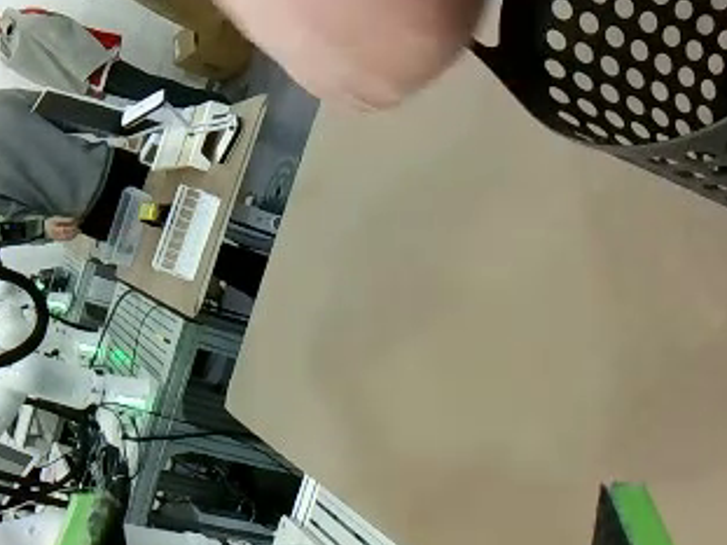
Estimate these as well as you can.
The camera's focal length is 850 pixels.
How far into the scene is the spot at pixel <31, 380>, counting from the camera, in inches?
84.0 in, roughly.
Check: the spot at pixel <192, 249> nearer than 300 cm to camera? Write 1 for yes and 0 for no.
1
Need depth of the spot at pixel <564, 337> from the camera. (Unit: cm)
It's roughly 67.5 cm from the lens.
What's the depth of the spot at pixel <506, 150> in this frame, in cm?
Looks like 82.9 cm.
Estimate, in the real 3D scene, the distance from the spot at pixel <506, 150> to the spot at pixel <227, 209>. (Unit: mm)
It comes to 1342 mm.
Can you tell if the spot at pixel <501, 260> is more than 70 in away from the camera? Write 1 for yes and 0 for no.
0
